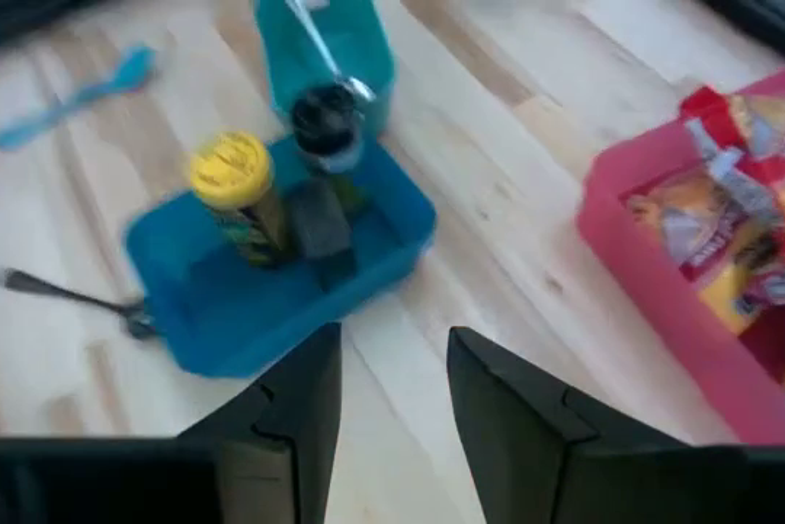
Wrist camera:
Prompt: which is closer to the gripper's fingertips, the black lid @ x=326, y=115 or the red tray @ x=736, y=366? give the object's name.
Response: the black lid

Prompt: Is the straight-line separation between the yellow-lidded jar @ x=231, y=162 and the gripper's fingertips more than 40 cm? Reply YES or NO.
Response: NO

